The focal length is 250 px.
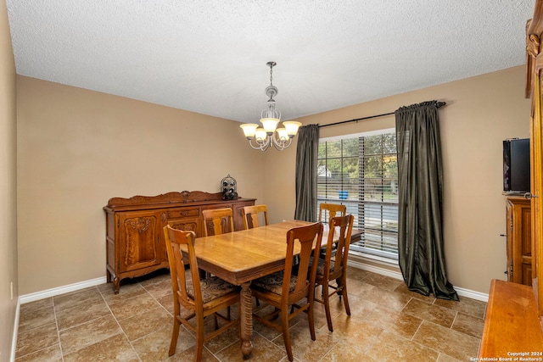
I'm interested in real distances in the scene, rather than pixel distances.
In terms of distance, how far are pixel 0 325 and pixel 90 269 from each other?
6.65ft

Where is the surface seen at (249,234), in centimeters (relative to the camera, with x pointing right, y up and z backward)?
(-24, -59, -275)

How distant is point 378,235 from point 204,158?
3.13 meters

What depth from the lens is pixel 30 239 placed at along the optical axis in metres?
2.86

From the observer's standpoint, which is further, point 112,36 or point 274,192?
point 274,192

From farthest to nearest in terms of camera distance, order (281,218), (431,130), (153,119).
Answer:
(281,218) > (153,119) > (431,130)

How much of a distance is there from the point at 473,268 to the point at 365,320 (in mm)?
1518

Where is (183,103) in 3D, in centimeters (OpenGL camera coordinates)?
(-133, 118, -379)

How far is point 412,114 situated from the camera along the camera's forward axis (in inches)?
126

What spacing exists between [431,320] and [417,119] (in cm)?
228

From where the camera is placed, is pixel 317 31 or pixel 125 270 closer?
pixel 317 31

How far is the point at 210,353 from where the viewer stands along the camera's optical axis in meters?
1.99

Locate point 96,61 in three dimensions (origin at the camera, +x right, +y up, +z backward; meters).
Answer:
(-1.74, 1.19, -2.49)

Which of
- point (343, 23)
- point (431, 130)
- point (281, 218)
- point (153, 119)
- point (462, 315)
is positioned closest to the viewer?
point (343, 23)

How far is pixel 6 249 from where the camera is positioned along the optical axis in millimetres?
1707

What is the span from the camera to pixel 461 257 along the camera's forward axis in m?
2.96

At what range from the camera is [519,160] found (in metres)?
2.22

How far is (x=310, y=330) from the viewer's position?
7.02ft

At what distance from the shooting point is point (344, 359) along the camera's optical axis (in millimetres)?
1918

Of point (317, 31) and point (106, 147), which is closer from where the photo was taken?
point (317, 31)

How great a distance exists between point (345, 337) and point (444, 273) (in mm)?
1616

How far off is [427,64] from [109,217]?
414 centimetres

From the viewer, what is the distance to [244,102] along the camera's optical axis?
148 inches
